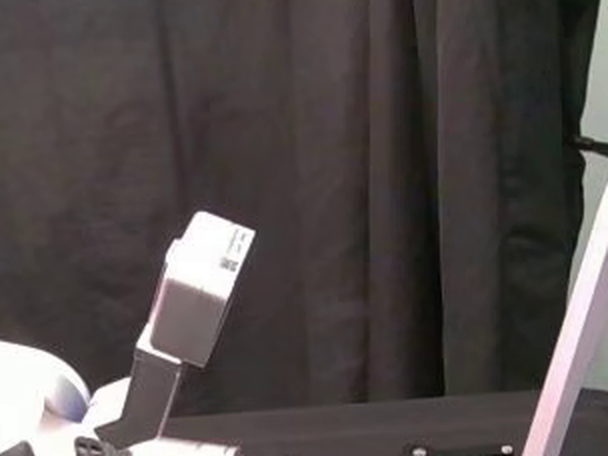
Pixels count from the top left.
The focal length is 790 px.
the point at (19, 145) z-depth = 1.181 m
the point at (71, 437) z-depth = 0.352 m
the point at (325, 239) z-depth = 1.142 m
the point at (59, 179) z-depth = 1.188 m
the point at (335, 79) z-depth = 1.086 m
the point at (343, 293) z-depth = 1.142 m
